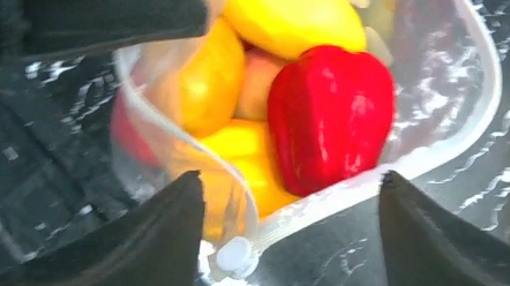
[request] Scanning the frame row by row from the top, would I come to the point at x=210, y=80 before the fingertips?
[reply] Yes.
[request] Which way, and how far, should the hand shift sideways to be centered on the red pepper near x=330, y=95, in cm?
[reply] For the red pepper near x=330, y=95: 2.8 centimeters to the right.
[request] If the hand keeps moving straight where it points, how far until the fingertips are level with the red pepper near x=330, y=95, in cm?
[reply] Something like 10.3 centimeters.
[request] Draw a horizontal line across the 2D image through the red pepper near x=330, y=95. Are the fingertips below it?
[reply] Yes.
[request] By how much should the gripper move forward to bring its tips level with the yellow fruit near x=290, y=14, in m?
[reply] That'd be 0.158 meters.
